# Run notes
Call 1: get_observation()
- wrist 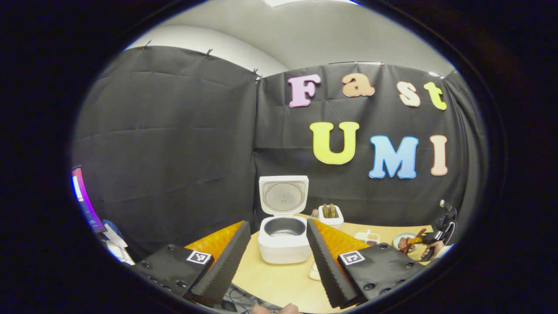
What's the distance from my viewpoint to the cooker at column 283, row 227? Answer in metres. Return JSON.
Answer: {"value_m": 0.735}
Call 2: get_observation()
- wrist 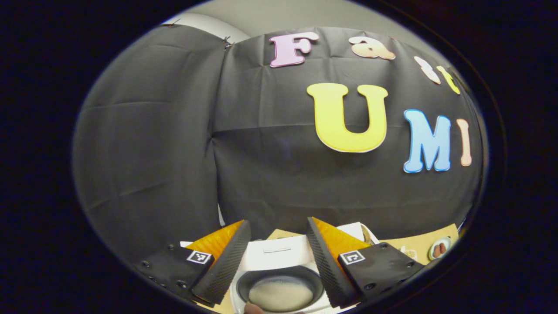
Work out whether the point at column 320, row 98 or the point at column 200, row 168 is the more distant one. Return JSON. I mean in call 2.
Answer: {"value": "point at column 200, row 168"}
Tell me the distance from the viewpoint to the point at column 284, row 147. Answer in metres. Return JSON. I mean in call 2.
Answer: {"value_m": 0.596}
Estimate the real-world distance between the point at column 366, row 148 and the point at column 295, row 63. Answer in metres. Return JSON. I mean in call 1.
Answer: {"value_m": 3.000}
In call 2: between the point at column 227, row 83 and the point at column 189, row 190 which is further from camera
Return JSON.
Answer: {"value": "point at column 227, row 83"}
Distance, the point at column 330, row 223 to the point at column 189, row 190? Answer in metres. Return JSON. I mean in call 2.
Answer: {"value_m": 0.713}
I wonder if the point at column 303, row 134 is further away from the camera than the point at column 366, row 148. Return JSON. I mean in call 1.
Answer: {"value": true}
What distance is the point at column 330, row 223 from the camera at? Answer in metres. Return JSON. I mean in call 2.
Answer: {"value_m": 0.579}
